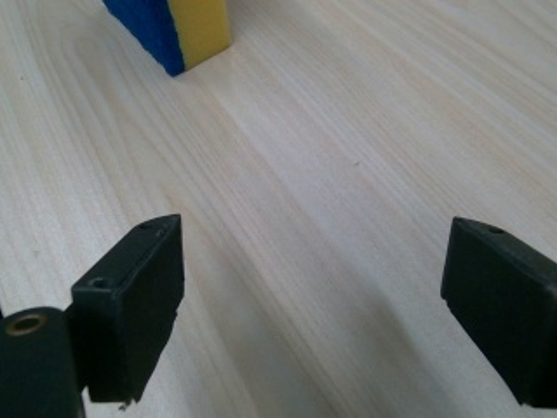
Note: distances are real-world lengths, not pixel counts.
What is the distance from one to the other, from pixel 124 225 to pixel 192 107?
59mm

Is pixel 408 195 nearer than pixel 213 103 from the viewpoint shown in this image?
Yes

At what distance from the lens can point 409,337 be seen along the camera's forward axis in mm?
123

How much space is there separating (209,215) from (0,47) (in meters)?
0.14

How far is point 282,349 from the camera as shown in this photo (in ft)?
0.40

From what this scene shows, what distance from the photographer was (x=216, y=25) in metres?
0.17

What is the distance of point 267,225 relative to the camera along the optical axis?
5.52 inches

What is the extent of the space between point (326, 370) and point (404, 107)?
0.11m

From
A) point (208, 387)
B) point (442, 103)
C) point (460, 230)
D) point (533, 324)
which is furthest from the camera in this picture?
point (442, 103)

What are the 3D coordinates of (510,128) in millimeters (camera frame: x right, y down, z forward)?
(97, -34, 157)

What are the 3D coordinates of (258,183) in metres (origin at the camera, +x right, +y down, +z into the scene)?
(-0.008, -0.010, 0.148)

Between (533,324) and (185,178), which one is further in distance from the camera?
(185,178)

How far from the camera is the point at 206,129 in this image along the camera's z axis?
0.522 ft

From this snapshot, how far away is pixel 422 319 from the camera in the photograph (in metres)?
0.12

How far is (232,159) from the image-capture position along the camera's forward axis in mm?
153

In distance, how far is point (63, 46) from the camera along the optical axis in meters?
0.18

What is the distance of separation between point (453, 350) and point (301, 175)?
0.08 metres
